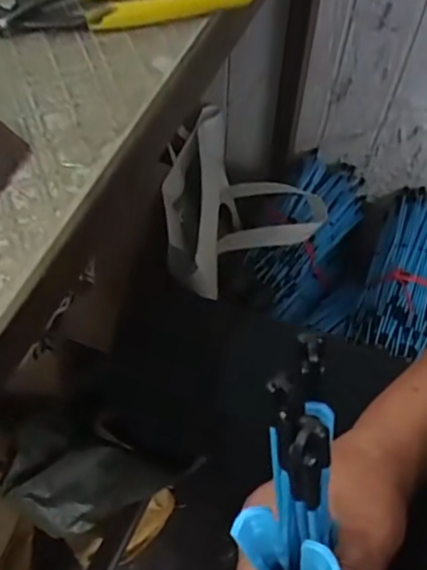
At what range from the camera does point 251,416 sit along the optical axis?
2.197 feet

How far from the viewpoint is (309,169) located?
35.52 inches

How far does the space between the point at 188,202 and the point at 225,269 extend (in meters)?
0.121

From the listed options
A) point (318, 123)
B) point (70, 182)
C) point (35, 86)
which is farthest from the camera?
point (318, 123)

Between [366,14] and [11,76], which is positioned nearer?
[11,76]

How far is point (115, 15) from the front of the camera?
1.196 ft

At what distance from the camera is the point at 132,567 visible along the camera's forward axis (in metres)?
0.872

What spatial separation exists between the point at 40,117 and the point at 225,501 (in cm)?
78.1

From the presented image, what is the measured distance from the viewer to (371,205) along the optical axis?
898 mm

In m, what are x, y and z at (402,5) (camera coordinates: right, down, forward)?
(0.213, -0.313, 0.647)

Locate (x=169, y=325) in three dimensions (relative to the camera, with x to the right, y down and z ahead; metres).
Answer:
(-0.051, 0.049, 0.641)

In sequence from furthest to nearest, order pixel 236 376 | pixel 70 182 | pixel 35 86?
pixel 236 376
pixel 35 86
pixel 70 182

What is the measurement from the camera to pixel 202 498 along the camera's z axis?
0.935 metres

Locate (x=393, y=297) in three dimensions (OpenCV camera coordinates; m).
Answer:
(0.237, 0.017, 0.723)

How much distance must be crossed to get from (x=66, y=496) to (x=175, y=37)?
700 millimetres

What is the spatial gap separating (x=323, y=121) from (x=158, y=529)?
713 mm

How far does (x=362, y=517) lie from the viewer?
0.700 feet

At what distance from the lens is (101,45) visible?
0.366 m

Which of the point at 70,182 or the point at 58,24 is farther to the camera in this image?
the point at 58,24

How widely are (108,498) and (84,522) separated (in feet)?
0.165

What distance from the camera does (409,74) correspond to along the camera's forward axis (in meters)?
0.718

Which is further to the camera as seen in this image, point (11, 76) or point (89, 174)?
point (11, 76)

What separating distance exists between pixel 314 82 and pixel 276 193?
17.9cm
